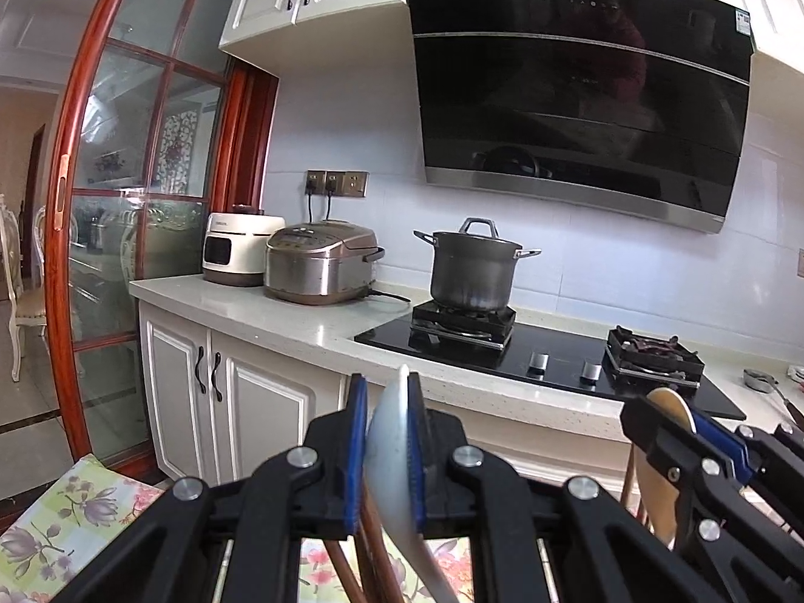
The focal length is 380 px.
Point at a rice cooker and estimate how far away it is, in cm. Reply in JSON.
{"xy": [321, 265], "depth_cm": 94.0}
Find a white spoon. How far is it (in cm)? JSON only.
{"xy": [391, 453], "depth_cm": 9.1}
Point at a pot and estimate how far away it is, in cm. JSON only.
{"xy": [472, 271], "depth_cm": 77.3}
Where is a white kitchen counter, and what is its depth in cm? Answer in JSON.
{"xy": [278, 320], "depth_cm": 80.8}
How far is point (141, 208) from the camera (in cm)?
110.0
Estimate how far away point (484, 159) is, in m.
0.951
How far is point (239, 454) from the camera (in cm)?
85.2
